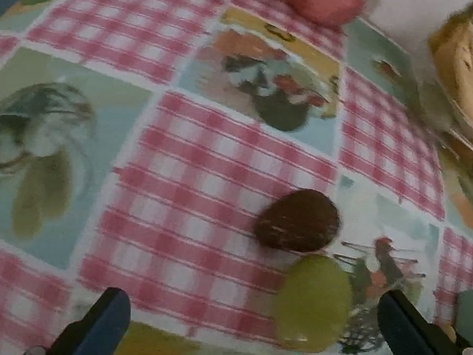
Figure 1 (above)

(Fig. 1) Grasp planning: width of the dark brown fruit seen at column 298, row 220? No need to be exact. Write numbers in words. five centimetres
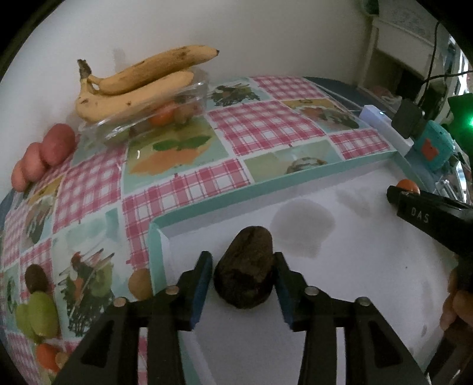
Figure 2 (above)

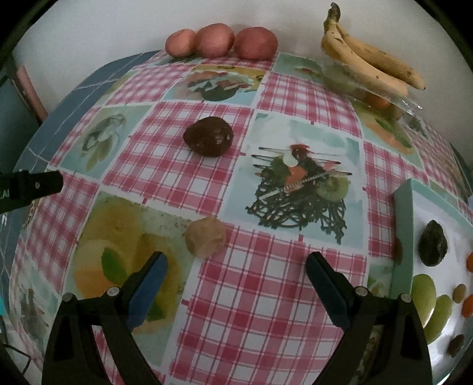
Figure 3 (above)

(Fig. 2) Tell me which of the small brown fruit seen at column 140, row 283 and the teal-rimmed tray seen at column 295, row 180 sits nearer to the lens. the small brown fruit
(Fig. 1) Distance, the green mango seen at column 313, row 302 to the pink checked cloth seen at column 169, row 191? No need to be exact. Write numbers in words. nine centimetres
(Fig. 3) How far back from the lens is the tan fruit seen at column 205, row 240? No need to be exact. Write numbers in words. ten centimetres
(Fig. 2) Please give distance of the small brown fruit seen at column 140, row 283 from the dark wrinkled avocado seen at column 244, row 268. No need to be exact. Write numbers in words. seven centimetres
